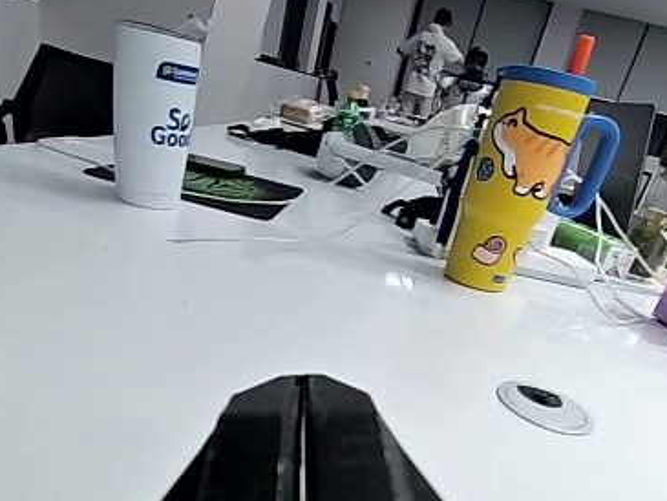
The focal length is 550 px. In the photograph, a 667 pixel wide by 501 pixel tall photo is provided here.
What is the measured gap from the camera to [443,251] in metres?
0.657

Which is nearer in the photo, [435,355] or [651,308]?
[435,355]

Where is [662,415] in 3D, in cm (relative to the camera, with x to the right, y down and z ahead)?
(22.5, 11.4, 38.3)

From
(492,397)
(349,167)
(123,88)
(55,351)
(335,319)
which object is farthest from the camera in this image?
(349,167)

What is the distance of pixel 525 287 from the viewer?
0.649 m

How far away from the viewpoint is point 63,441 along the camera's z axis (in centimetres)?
20.8

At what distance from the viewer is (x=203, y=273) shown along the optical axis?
439 millimetres

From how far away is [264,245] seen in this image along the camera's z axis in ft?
1.841

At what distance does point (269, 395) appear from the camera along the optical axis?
0.289ft

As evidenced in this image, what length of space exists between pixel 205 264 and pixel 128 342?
0.555 feet

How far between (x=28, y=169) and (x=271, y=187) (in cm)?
35.0

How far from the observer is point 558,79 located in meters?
0.548

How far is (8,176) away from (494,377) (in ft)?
1.704

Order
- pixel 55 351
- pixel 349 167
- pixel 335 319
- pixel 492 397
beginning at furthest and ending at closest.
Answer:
pixel 349 167 → pixel 335 319 → pixel 492 397 → pixel 55 351

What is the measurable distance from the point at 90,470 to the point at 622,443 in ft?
0.973

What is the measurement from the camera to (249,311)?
38.5 cm

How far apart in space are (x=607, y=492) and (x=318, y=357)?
171mm

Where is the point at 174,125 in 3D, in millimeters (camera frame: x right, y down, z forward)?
(-163, -125, 586)

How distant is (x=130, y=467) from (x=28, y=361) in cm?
9.4

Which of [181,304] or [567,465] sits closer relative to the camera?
[567,465]

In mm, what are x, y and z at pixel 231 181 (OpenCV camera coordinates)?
(-154, -100, 854)

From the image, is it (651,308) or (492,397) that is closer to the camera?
(492,397)

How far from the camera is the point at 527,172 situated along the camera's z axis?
22.23 inches
